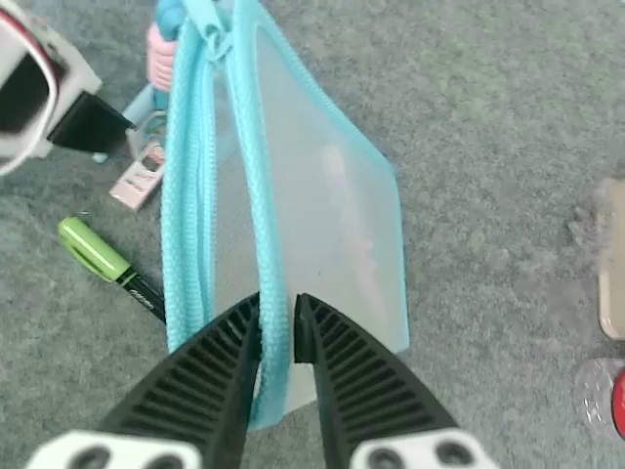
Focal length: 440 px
### Could you estimate how far the surface at column 603, row 56 is from the camera?
15.8 inches

### Kindly provide the distance between the surface at column 293, row 349 and the surface at column 460, row 354.
8.8 inches

### how far away is the surface at column 329, row 378 from the camera in this shot
3.8 inches

### Which one is closer to the lens, the surface at column 520, row 316 or the surface at column 10, row 88, in this image?
The surface at column 10, row 88

### Is the camera more than 5.4 inches away from the surface at column 460, row 354?
Yes

### I'd like the distance from the camera to the surface at column 568, row 197.
14.5 inches

### Judging from the image, how far is the surface at column 520, row 316 from the surface at column 603, row 56?
10.1 inches

